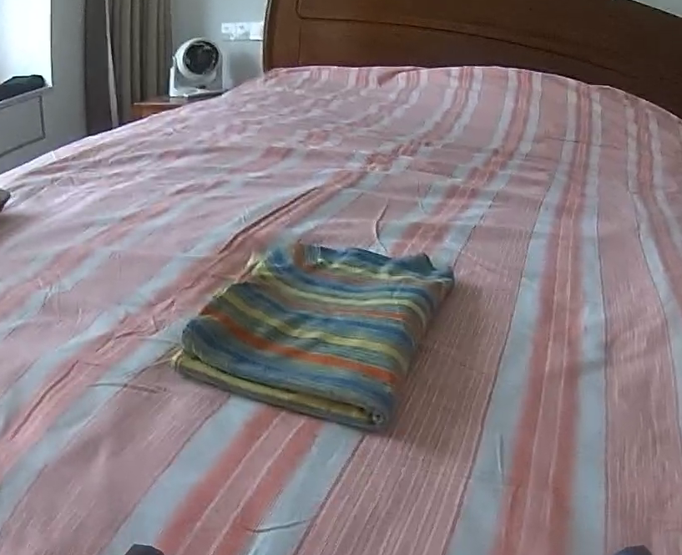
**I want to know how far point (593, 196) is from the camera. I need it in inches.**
Roughly 38.3 inches from the viewpoint.

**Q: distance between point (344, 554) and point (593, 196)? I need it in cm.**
94.2 centimetres

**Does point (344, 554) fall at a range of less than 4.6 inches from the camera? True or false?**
False.

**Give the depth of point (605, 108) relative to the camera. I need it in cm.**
Roughly 134.8 centimetres.

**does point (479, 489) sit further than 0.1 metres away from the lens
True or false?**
True.

